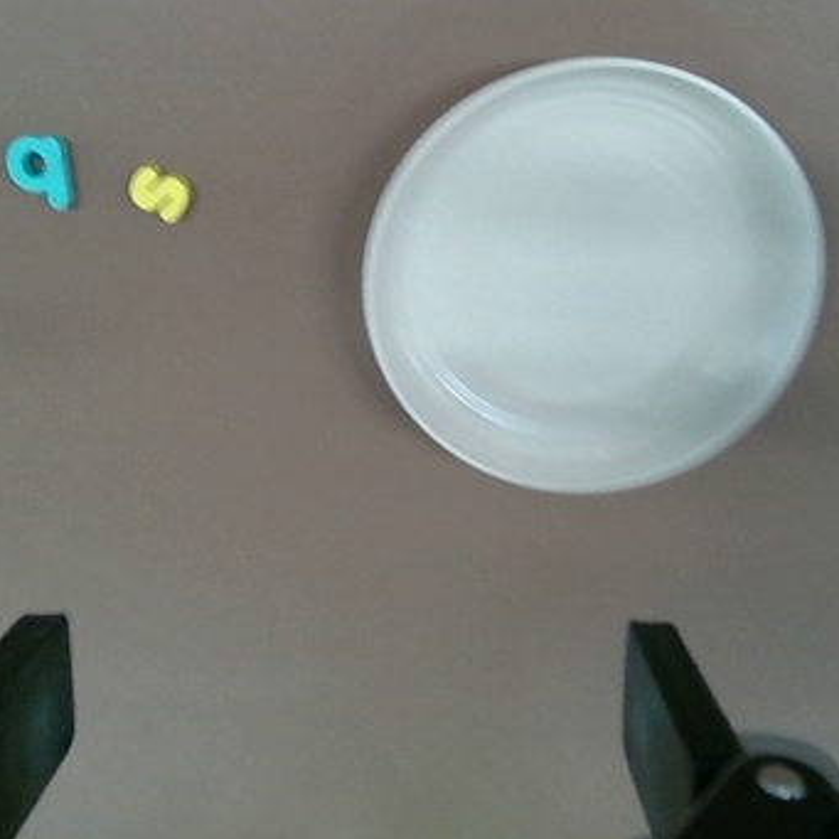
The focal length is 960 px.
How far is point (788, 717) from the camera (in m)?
0.524
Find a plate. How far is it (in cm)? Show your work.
Pixel: (596, 242)
Opposite edges: (362, 276), (823, 276)
Apparent size = 823 − 362 = 461 px
Actual size ≈ 19.9 cm
Distance from the camera = focal length × actual size ÷ apparent size = 960 × 19.9 ÷ 461 = 41.4 cm
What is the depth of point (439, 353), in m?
0.442
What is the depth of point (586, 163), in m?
0.415
